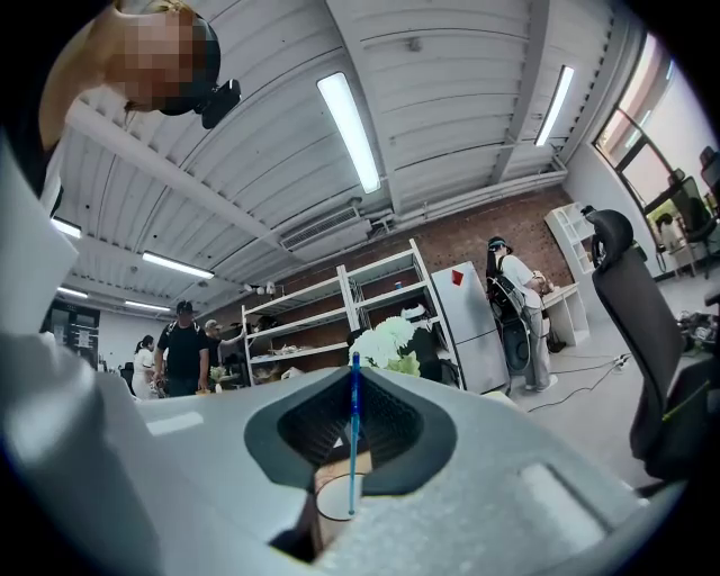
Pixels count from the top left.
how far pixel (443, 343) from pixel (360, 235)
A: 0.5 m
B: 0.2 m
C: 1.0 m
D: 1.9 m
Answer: D
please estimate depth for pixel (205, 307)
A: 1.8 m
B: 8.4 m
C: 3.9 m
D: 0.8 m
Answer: C
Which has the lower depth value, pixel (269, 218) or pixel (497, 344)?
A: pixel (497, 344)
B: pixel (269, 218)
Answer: A
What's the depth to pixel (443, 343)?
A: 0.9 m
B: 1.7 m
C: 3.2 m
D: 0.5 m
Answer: B
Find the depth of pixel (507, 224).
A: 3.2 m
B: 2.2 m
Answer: B
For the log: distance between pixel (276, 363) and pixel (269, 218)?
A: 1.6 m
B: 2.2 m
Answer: B
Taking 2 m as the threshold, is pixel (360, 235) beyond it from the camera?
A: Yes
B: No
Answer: A
